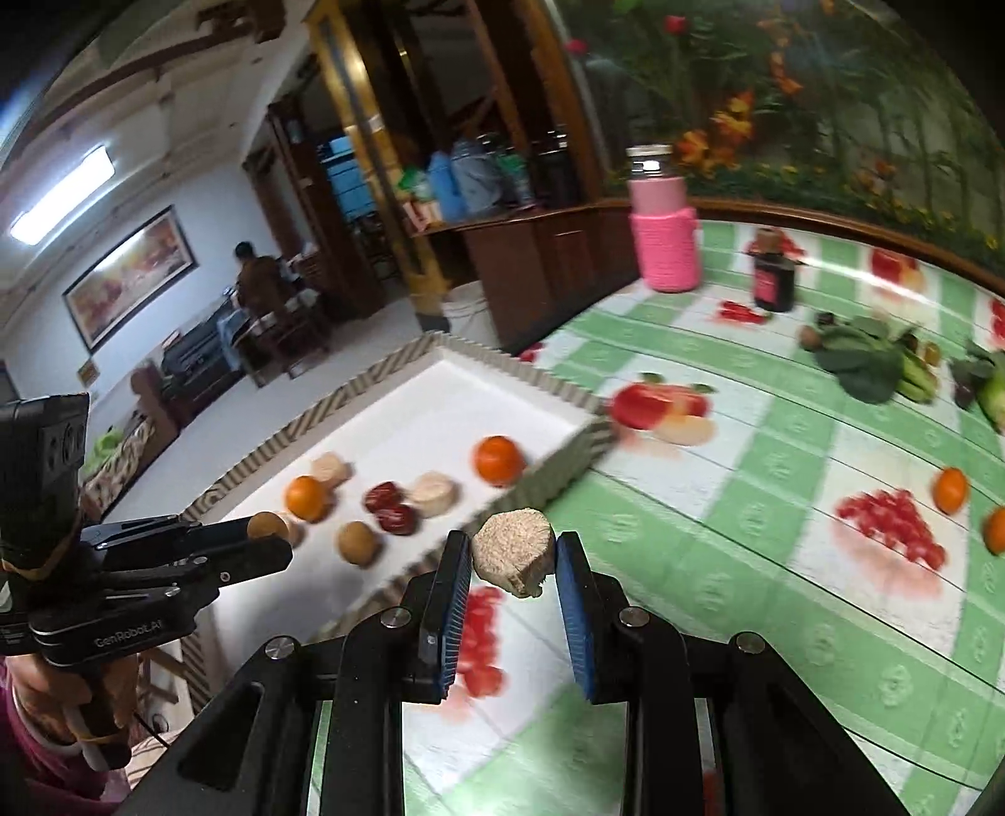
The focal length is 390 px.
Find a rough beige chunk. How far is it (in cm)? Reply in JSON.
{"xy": [514, 557], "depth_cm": 11.1}
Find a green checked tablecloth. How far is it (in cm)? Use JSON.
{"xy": [786, 440], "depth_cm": 21.8}
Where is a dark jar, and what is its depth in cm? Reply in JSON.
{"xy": [773, 283], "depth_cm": 31.7}
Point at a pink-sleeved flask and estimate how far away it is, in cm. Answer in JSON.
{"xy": [666, 242], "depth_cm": 37.7}
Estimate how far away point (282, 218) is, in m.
3.502
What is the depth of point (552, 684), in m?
0.157
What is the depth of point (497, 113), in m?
1.345
